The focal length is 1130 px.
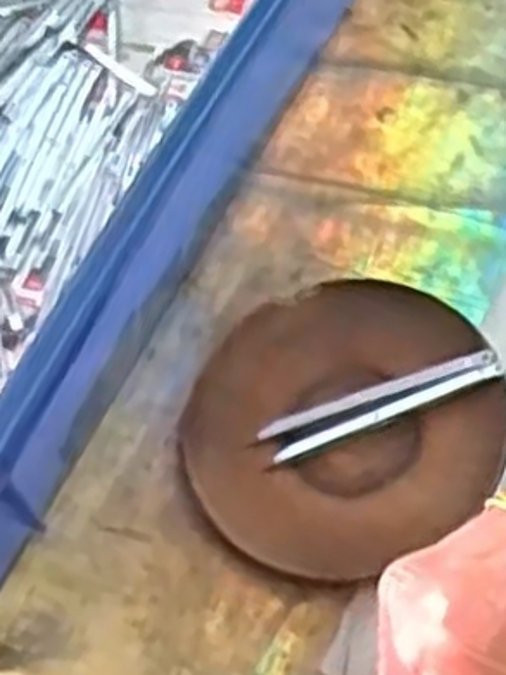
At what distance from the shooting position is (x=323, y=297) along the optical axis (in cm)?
44.9

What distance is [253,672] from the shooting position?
15.73 inches

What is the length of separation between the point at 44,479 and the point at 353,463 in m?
0.11

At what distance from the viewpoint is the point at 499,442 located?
1.350 ft

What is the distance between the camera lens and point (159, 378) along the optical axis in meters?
0.46

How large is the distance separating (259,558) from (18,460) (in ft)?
0.30

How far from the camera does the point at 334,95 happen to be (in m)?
0.52

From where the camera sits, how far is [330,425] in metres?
0.42

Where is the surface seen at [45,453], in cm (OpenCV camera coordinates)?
(-7.1, 3.9, 41.5)

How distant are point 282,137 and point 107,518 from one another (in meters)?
0.19

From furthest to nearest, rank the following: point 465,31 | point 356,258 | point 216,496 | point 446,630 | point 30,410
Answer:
point 465,31, point 356,258, point 216,496, point 30,410, point 446,630

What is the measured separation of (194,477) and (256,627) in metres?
0.06

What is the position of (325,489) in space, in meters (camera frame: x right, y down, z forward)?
(0.027, 0.054, 0.421)

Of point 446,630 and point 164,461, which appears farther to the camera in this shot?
point 164,461

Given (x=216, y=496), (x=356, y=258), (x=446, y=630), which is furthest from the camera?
(x=356, y=258)

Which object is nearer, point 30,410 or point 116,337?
point 30,410

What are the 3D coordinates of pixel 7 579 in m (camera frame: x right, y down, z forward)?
(-0.085, 0.083, 0.430)

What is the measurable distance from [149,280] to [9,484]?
0.10 metres

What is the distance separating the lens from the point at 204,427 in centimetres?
43.4

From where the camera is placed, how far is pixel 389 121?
1.644 ft

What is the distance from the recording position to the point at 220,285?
47.9 centimetres

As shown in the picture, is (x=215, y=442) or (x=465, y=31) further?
(x=465, y=31)

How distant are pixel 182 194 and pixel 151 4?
172mm
